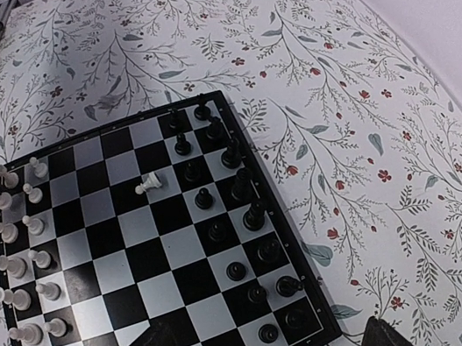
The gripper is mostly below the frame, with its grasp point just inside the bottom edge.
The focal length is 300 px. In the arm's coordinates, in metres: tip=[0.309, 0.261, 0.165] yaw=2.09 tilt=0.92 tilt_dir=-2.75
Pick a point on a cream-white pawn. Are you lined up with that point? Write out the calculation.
Cream-white pawn: at (8, 229)
Spot straight below the gripper: (240, 332)
Offset right in the picture ~ -0.222 m
Offset up in the picture ~ 0.067 m
Picture right, in the arm's axes = (cos(yaw), sin(yaw)) = (cos(2.09), sin(2.09)) = (-0.496, 0.868)
Picture up, in the arm's axes = (-sin(yaw), cos(yaw)) = (-0.868, -0.496)
Move = offset right * picture right + offset up * picture up = -0.222 * (-0.496, 0.868) + 0.067 * (-0.868, -0.496) = (0.052, -0.226) m
Target = tip + move = (0.309, 0.261) + (0.052, -0.226) = (0.361, 0.035) m
Distance to move = sqrt(0.052**2 + (-0.226)**2) = 0.232 m
Lined up (within 0.02 m)? 0.232 >= 0.02, so no
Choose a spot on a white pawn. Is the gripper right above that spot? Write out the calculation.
White pawn: at (35, 194)
Spot straight below the gripper: (240, 332)
Offset right in the picture ~ -0.201 m
Offset up in the picture ~ 0.106 m
Picture right, in the arm's axes = (cos(yaw), sin(yaw)) = (cos(2.09), sin(2.09)) = (-0.496, 0.868)
Picture up, in the arm's axes = (-sin(yaw), cos(yaw)) = (-0.868, -0.496)
Move = offset right * picture right + offset up * picture up = -0.201 * (-0.496, 0.868) + 0.106 * (-0.868, -0.496) = (0.008, -0.227) m
Target = tip + move = (0.309, 0.261) + (0.008, -0.227) = (0.317, 0.034) m
Distance to move = sqrt(0.008**2 + (-0.227)**2) = 0.227 m
Lined up (within 0.02 m)? 0.227 >= 0.02, so no
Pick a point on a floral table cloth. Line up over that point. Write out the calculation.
Floral table cloth: at (407, 214)
Spot straight below the gripper: (240, 332)
Offset right in the picture ~ 0.184 m
Offset up in the picture ~ 0.111 m
Picture right, in the arm's axes = (cos(yaw), sin(yaw)) = (cos(2.09), sin(2.09)) = (-0.496, 0.868)
Picture up, in the arm's axes = (-sin(yaw), cos(yaw)) = (-0.868, -0.496)
Move = offset right * picture right + offset up * picture up = 0.184 * (-0.496, 0.868) + 0.111 * (-0.868, -0.496) = (-0.188, 0.105) m
Target = tip + move = (0.309, 0.261) + (-0.188, 0.105) = (0.121, 0.366) m
Distance to move = sqrt((-0.188)**2 + 0.105**2) = 0.215 m
Already lined up (within 0.02 m)? 0.215 >= 0.02, so no
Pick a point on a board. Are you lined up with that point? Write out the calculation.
Board: at (136, 258)
Spot straight below the gripper: (240, 332)
Offset right in the picture ~ -0.086 m
Offset up in the picture ~ 0.056 m
Picture right, in the arm's axes = (cos(yaw), sin(yaw)) = (cos(2.09), sin(2.09)) = (-0.496, 0.868)
Picture up, in the arm's axes = (-sin(yaw), cos(yaw)) = (-0.868, -0.496)
Move = offset right * picture right + offset up * picture up = -0.086 * (-0.496, 0.868) + 0.056 * (-0.868, -0.496) = (-0.006, -0.102) m
Target = tip + move = (0.309, 0.261) + (-0.006, -0.102) = (0.303, 0.159) m
Distance to move = sqrt((-0.006)**2 + (-0.102)**2) = 0.102 m
Lined up (within 0.02 m)? 0.102 >= 0.02, so no
